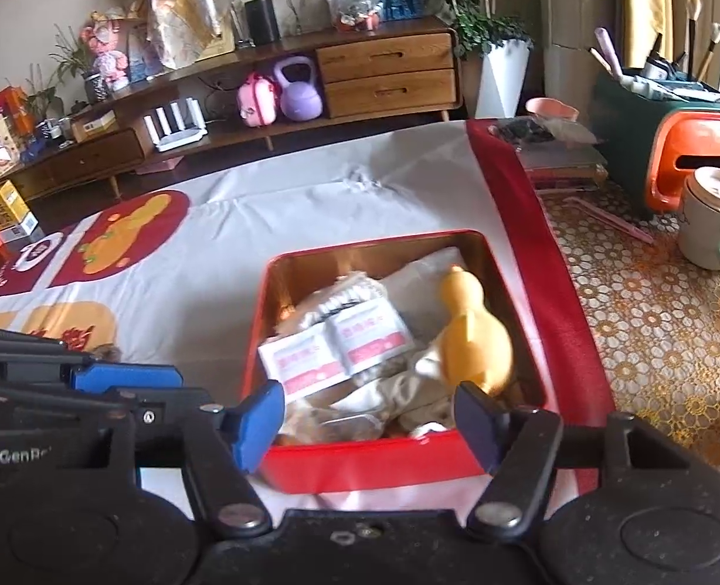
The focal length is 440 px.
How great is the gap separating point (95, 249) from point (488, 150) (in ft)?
1.821

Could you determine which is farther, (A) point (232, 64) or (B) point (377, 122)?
(B) point (377, 122)

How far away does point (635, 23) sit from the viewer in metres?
1.030

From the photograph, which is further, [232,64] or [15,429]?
[232,64]

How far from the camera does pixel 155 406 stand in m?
0.166

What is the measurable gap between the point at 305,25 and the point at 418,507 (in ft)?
6.425

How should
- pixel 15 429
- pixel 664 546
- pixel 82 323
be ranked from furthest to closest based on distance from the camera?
pixel 82 323 → pixel 15 429 → pixel 664 546

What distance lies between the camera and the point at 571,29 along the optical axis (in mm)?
1282

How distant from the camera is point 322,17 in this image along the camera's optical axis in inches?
64.55

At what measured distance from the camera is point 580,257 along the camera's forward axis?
39.4cm

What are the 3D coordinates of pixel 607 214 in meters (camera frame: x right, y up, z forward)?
(0.274, 0.086, 0.423)

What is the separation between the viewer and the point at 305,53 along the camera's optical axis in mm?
1493

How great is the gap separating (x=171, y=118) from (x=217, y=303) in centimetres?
170.7

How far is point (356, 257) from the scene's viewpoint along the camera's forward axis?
364mm

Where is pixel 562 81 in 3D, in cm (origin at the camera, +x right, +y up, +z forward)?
(80.2, 83.9, 146.0)

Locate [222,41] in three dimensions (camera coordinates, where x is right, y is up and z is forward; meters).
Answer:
(-0.604, 1.085, 1.604)

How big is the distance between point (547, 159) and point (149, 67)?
1.943m

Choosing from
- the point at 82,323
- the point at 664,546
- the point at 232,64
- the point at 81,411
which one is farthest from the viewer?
the point at 232,64

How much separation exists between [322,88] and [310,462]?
5.246 ft

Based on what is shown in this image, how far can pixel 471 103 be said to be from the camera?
5.278 feet

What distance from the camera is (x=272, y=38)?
161.7cm

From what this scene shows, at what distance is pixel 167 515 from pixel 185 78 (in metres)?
1.880
